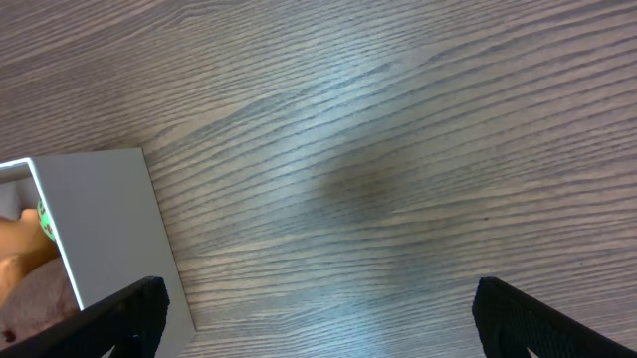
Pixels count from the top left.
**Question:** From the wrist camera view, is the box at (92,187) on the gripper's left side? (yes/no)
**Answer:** Yes.

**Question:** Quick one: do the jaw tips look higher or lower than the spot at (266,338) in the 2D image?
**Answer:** Higher.

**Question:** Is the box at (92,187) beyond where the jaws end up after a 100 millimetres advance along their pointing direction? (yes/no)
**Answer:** Yes.

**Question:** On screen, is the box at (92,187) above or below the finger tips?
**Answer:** Above.

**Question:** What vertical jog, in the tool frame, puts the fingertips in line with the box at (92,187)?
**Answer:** Down by 28 millimetres.

